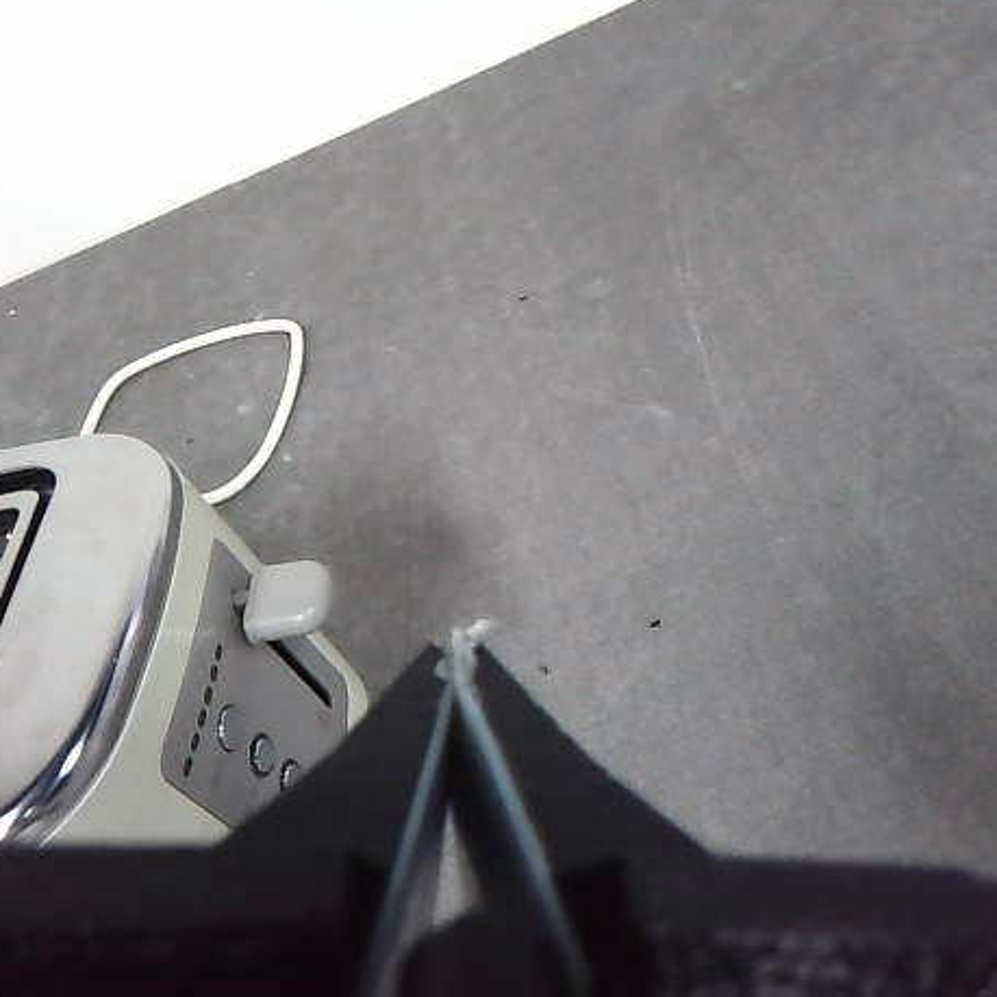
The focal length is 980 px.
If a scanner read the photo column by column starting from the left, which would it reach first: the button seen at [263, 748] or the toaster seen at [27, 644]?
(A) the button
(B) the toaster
B
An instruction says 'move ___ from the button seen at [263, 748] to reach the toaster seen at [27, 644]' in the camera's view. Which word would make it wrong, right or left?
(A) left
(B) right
B
